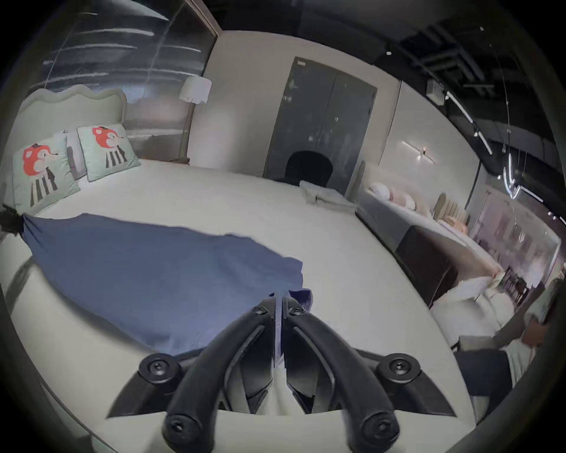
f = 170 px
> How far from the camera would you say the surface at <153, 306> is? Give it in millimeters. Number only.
178
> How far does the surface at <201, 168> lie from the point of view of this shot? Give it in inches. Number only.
39
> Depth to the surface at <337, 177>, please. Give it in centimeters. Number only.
269
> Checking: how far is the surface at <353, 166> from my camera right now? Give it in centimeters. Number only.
259
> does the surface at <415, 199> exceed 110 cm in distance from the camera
yes
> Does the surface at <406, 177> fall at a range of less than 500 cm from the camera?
yes
